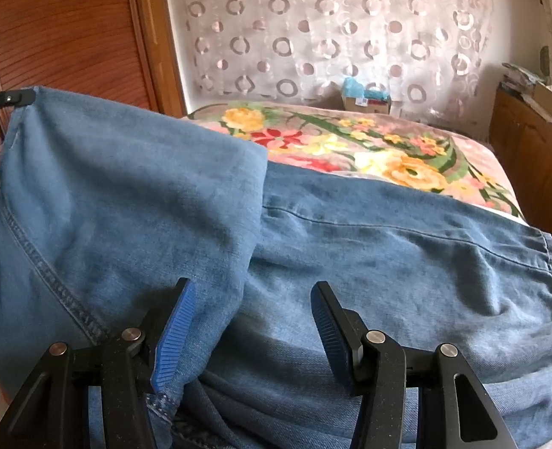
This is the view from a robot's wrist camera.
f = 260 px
The surface at (x=395, y=306) is how far from the camera? (in meters) Reply in plain English.
0.143 m or so.
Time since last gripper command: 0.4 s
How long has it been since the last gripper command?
0.4 s
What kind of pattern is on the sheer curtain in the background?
Rings and round dots
What is the Euclidean distance between the folded-over leg at (x=124, y=207) and the surface at (x=255, y=104)? (in meters) Reply in plain English.
My estimate is 1.212 m.
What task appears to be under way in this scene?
A pair of jeans seems to be getting folded.
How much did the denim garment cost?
The photo can't tell us what the garment cost.
